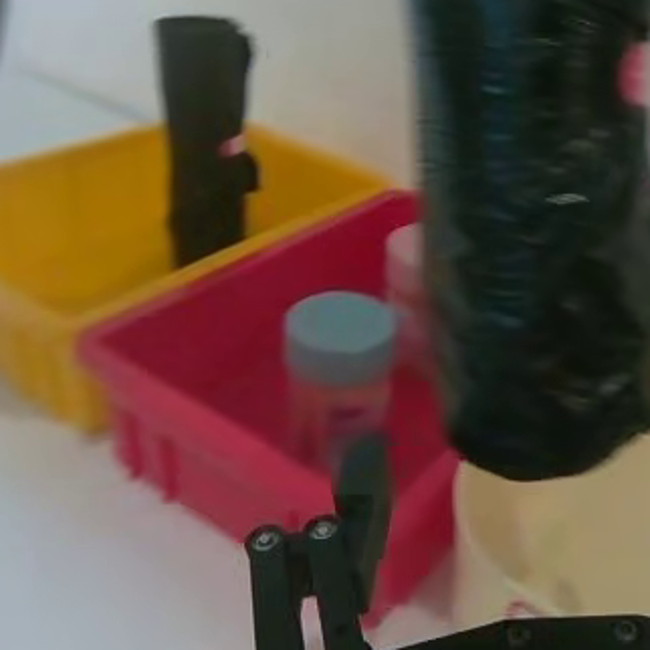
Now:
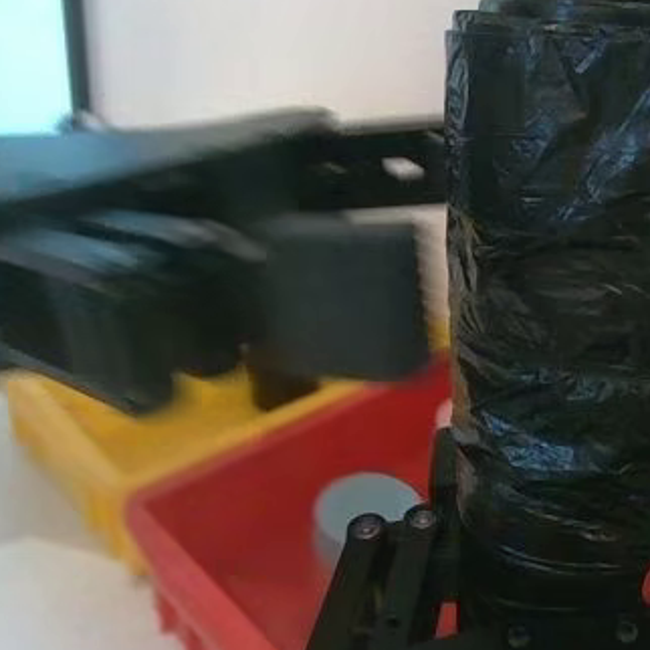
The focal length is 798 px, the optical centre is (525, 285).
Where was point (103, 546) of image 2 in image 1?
[41, 409]
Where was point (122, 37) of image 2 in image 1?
out of view
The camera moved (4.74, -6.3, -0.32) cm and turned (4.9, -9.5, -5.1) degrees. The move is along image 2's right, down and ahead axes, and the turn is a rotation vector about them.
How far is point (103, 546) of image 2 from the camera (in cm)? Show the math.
In image 1: (41, 409)
Lens distortion: too large to triangulate
Depth by eye ≈ 42.6 cm
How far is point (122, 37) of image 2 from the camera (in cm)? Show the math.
In image 1: out of view, so can't triangulate
Depth by eye ≈ 86.7 cm
